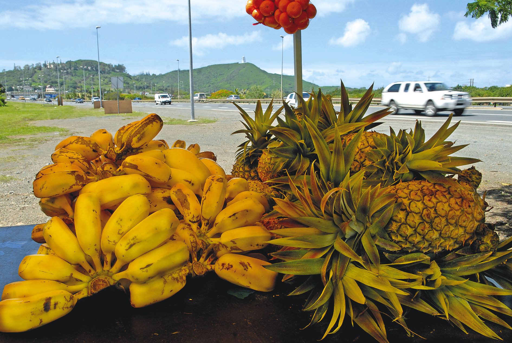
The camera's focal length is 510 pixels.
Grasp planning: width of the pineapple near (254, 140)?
~0.13 m
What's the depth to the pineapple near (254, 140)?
~1.84 m
